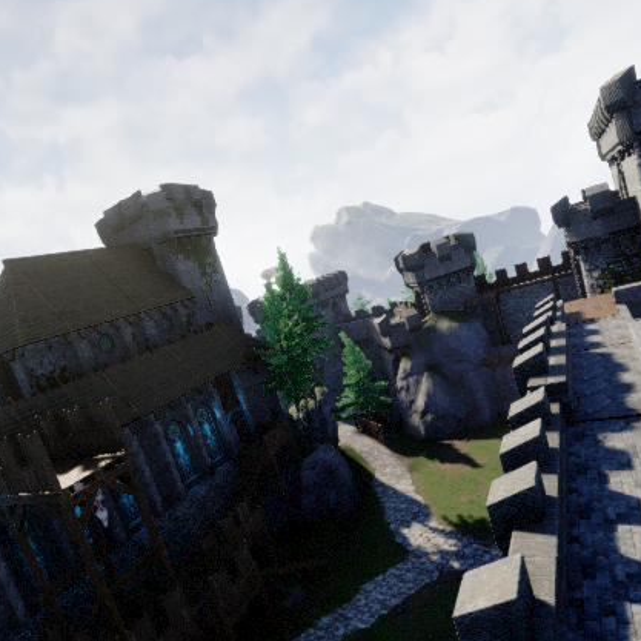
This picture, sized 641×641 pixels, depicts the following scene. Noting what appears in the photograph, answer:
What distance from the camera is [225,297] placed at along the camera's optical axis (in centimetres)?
4322

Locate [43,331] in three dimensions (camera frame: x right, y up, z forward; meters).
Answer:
(-15.93, -0.65, 26.68)

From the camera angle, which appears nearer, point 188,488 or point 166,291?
point 188,488

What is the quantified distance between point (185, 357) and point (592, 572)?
27320 millimetres

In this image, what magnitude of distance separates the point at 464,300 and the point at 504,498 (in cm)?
4240

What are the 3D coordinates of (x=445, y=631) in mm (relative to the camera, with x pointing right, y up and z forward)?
(5910, -14946, 22950)

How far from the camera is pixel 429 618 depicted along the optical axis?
23.9m

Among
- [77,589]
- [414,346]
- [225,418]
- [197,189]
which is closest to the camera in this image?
[77,589]

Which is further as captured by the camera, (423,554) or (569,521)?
(423,554)

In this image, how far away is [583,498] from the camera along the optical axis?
1452 centimetres

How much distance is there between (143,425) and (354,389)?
1047 inches

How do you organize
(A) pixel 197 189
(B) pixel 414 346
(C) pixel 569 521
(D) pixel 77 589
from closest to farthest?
(C) pixel 569 521 < (D) pixel 77 589 < (A) pixel 197 189 < (B) pixel 414 346

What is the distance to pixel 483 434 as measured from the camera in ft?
149

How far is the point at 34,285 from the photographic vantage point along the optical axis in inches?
1142

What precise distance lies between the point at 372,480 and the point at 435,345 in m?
15.8

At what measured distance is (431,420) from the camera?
47959mm

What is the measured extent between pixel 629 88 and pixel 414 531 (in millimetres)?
30527

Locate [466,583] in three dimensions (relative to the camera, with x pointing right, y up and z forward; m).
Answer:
(2.92, -5.35, 9.84)

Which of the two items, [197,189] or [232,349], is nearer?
[232,349]

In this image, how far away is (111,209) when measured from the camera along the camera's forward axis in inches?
1533

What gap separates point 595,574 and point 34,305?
29.2m

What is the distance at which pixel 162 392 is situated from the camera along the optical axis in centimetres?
2969

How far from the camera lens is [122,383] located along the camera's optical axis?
92.7ft
